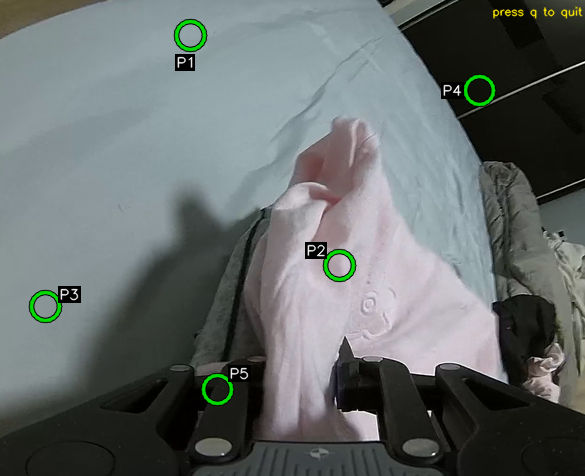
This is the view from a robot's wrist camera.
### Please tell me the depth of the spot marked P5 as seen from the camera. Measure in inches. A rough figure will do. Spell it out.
three inches

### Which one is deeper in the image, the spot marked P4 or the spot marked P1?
the spot marked P4

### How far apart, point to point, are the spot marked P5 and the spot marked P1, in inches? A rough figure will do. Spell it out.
twelve inches

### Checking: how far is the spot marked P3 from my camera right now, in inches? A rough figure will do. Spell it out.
five inches

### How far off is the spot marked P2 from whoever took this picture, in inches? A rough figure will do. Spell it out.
five inches

